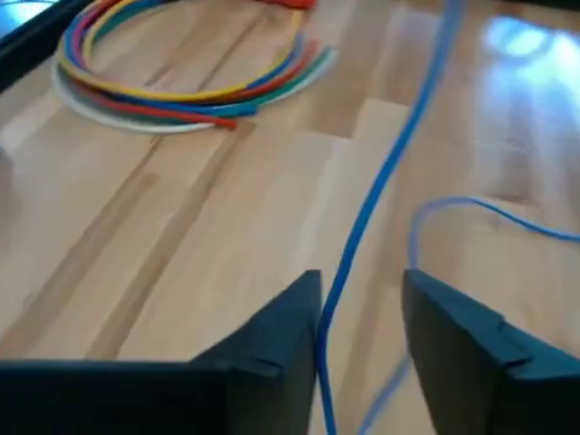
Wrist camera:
<question>How far is the spot at (480, 68) from me, looking through this camera in cm?</question>
<answer>I'd say 35.7 cm.</answer>
<question>How far is the spot at (195, 46) from me, looking through this camera in cm?</question>
<answer>I'd say 37.5 cm.</answer>
<question>How far is the spot at (16, 183) from me, looking through this camera in cm?</question>
<answer>I'd say 26.9 cm.</answer>
<question>How far is the spot at (63, 39) from me, looking through this camera in cm?</question>
<answer>I'd say 35.0 cm.</answer>
<question>How far is the spot at (331, 92) from me, looking through this camera in cm?</question>
<answer>I'd say 33.4 cm.</answer>
